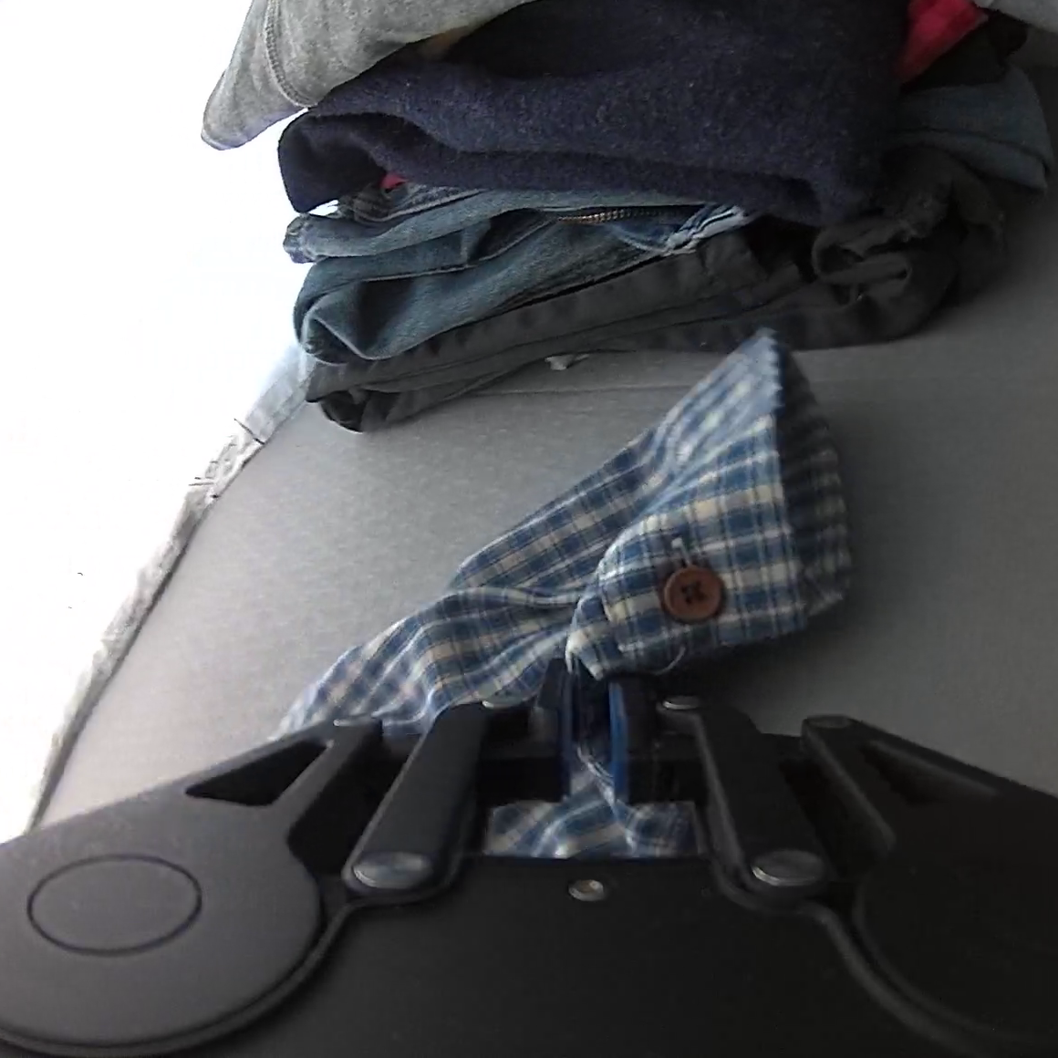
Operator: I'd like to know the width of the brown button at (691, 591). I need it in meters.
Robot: ~0.013 m
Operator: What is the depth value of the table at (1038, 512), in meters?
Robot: ~0.143 m
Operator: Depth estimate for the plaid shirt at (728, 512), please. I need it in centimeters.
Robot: ~13.4 cm
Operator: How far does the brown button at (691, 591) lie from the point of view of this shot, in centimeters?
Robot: ~13.7 cm
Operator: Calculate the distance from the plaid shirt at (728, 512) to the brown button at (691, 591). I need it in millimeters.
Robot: ~18 mm
